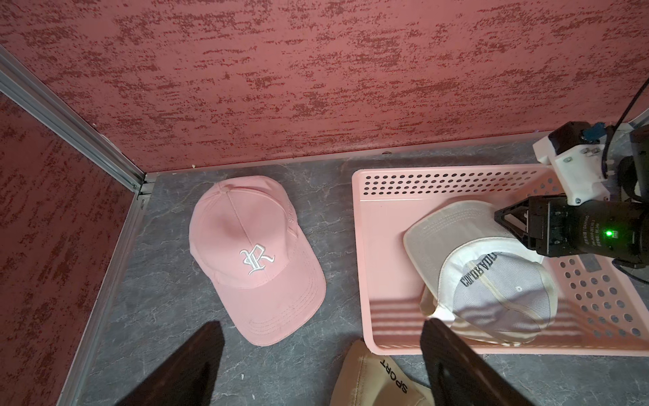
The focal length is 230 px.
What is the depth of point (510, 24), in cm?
34.7
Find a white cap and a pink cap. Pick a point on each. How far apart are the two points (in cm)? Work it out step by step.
White cap: pixel (487, 279), depth ~ 36.7 cm
Pink cap: pixel (251, 250), depth ~ 32.7 cm
Offset in the image plane ~ 37.2 cm
Depth offset = 36.7 - 32.7 = 4.0 cm
Total distance = sqrt(offset in the image plane**2 + depth offset**2) = sqrt(37.2**2 + 4.0**2) = 37.4 cm
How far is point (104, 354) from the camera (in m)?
0.35
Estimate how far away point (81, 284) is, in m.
0.42
